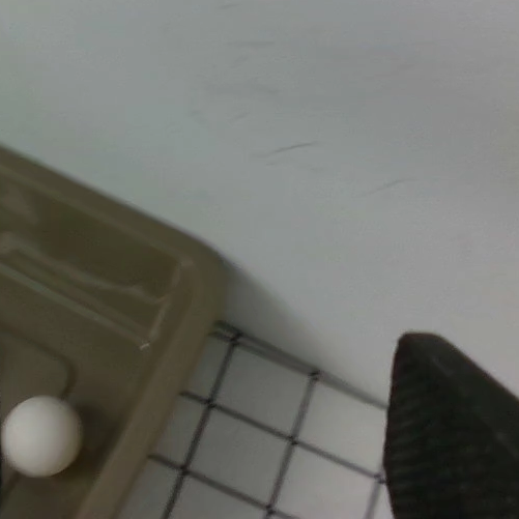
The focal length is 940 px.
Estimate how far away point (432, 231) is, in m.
0.38
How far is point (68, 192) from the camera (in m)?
0.47
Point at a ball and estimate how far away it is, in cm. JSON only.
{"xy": [42, 424], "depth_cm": 43.8}
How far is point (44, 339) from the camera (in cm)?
48.6
